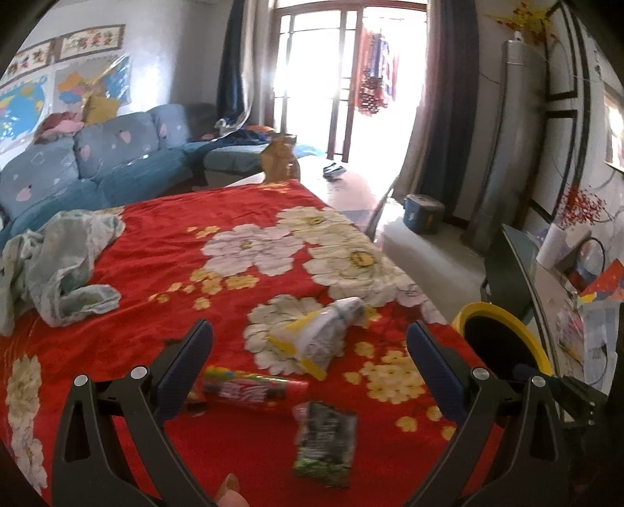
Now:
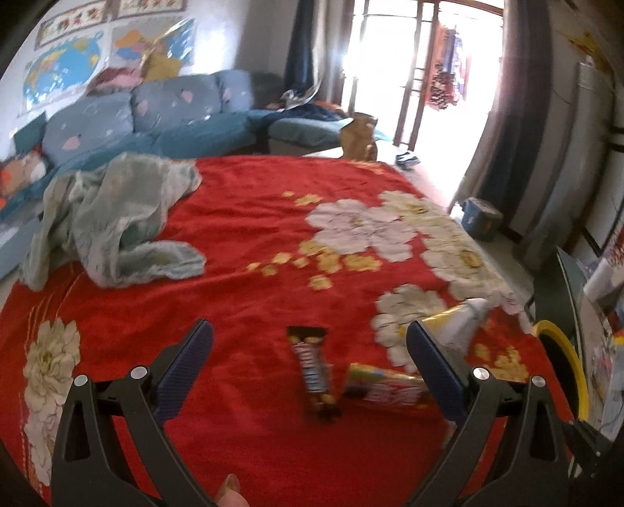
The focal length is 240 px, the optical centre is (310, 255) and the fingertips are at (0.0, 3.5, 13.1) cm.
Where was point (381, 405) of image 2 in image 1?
[235, 401]
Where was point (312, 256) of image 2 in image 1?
[199, 282]
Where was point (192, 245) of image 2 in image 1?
[111, 285]
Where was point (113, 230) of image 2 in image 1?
[54, 280]
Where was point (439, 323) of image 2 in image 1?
[299, 328]
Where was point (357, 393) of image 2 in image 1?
[212, 391]
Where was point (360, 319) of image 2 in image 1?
[232, 330]
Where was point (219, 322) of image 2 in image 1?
[126, 343]
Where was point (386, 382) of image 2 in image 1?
[234, 381]
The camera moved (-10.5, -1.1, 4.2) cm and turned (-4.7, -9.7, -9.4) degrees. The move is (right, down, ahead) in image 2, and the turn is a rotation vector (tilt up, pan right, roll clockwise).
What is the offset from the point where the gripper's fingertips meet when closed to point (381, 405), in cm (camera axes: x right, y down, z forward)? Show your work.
Match in image 1: (235, 401)
Lens distortion: too large to triangulate
Estimated depth ≈ 14.7 cm
Right of the camera ≈ 5.3 cm
Down from the camera ≈ 11.0 cm
From the fingertips = (right, down, depth) - fingertips = (5.3, 11.0, 14.7) - (0.0, 3.5, 13.1) = (5.3, 7.5, 1.6) cm
Between the fingers? no
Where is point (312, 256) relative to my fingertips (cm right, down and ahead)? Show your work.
Match in image 1: (199, 282)
Lens distortion: too large to triangulate
Estimated depth ≈ 28.8 cm
Right of the camera ≈ 0.4 cm
Down from the camera ≈ 0.1 cm
From the fingertips = (right, down, depth) - fingertips = (0.4, 0.1, 28.8) - (0.0, 3.5, 13.1) = (0.4, -3.4, 15.7) cm
Between the fingers? no
